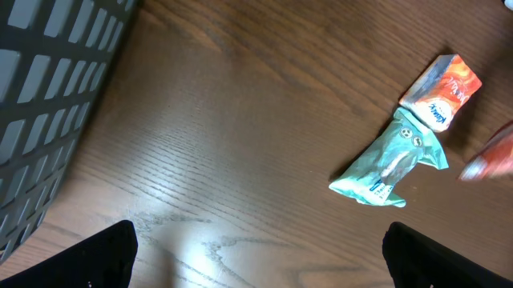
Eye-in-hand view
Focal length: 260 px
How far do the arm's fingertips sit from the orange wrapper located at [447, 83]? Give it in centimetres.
approx. 29.3 cm
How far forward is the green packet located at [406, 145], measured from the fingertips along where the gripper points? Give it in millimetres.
approx. 184 mm
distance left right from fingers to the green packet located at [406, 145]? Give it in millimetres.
163 mm to the right
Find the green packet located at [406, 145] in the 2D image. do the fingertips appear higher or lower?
lower
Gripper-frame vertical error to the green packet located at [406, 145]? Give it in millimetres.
53 mm down
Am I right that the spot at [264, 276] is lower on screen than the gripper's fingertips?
yes
